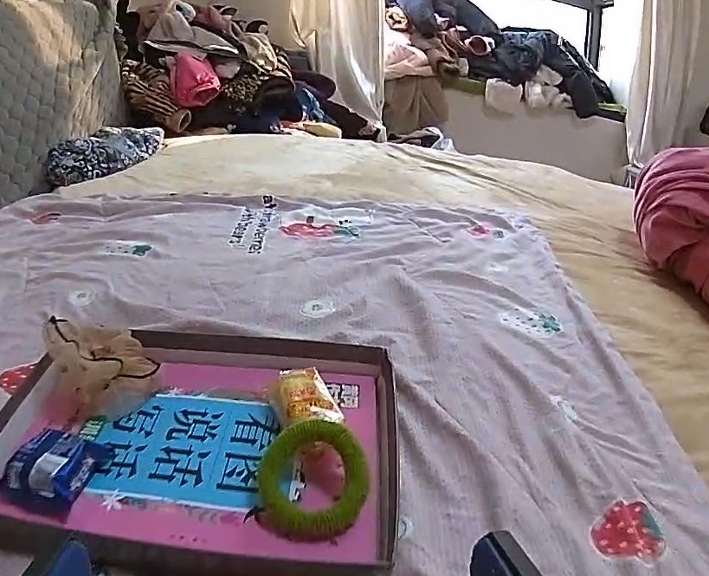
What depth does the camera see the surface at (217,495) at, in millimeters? Approx. 330 millimeters
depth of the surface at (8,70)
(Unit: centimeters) Approx. 99.2 centimeters
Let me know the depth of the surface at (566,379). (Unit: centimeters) Approx. 48.8 centimeters
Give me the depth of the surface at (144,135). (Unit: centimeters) Approx. 140.0 centimeters
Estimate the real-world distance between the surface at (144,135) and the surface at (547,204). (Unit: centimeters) Approx. 107.8 centimeters
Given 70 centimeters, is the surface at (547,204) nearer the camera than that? No
